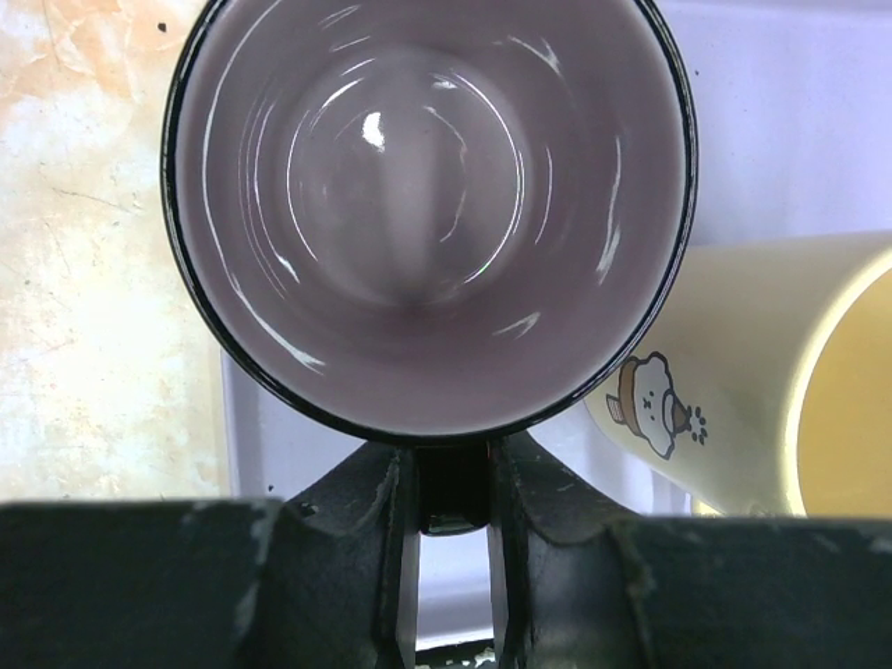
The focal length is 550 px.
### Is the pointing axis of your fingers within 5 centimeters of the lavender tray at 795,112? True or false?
False

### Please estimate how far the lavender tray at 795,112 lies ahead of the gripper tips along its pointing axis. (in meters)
About 0.111 meters, forward only.

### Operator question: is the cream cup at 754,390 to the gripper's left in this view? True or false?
False

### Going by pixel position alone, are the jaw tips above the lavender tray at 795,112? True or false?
False.

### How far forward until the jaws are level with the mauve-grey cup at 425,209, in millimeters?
About 25 millimeters, forward only.

